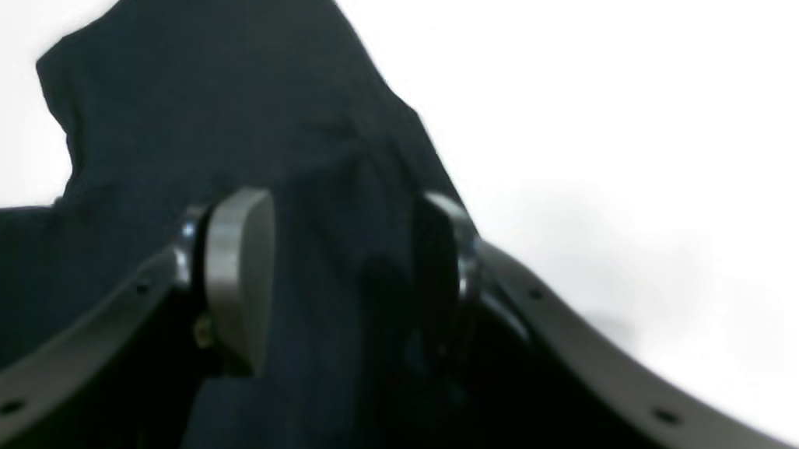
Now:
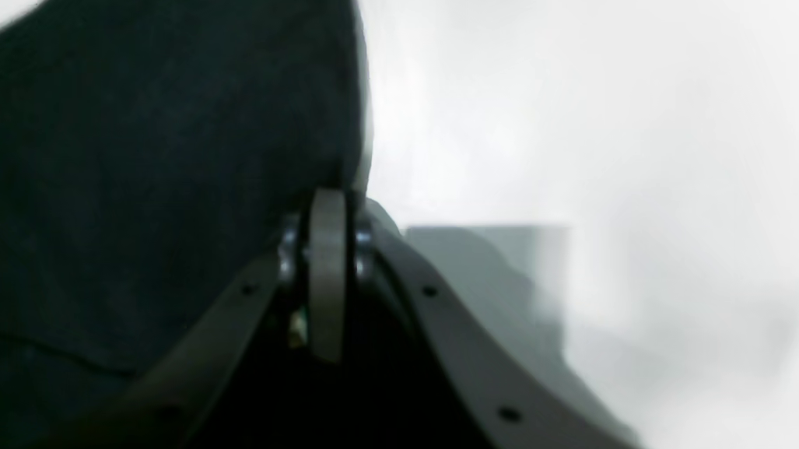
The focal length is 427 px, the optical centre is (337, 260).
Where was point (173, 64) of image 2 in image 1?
[209, 13]
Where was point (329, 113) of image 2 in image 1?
[300, 13]
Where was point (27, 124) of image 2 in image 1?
[131, 72]
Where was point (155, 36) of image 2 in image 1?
[197, 1]
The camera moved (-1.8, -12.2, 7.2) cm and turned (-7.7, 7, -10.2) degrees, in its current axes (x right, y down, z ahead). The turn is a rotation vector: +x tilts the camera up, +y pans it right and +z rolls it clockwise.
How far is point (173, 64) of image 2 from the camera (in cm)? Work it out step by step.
Match in image 1: (209, 13)
Lens distortion: small
Corrected for the turn = (209, 13) rotated by (7.7, -7, 10.2) degrees = (193, -111)
Disparity in y = -111 − 64 = -175 px
Pixels from centre = -111 − 260 = -371 px
Depth = (focal length × move down − pixels from centre × move ahead) ÷ disparity = (427 × (-12.2) − (-371) × 7.2) ÷ (-175) = (-5209.4 − (-2671.2)) ÷ (-175) = -2538.2 ÷ (-175) = 14.5 cm
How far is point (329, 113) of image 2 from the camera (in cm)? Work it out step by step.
Match in image 1: (300, 13)
Lens distortion: small
Corrected for the turn = (300, 13) rotated by (7.7, -7, 10.2) degrees = (296, -82)
Disparity in y = -82 − 113 = -195 px
Pixels from centre = -82 − 260 = -342 px
Depth = (focal length × move down − pixels from centre × move ahead) ÷ disparity = (427 × (-12.2) − (-342) × 7.2) ÷ (-195) = (-5209.4 − (-2462.4)) ÷ (-195) = -2747 ÷ (-195) = 14.1 cm
